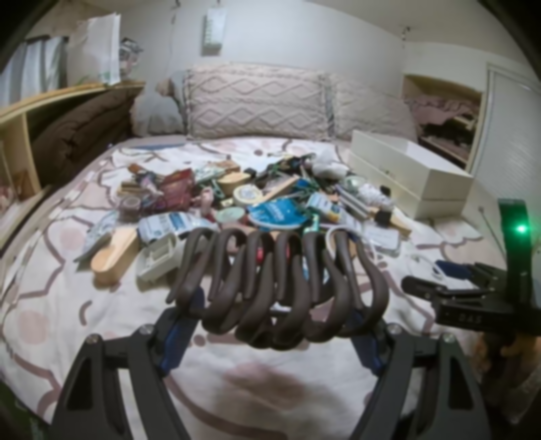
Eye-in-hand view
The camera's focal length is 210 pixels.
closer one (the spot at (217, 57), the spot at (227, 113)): spot at (227, 113)
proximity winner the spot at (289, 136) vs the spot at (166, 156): spot at (166, 156)
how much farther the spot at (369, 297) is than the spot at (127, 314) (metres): 0.045
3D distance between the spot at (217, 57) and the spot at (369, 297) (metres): 1.442
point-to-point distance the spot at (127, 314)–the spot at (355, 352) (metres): 0.221
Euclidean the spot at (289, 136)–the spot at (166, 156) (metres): 0.579
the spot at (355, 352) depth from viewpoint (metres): 0.155
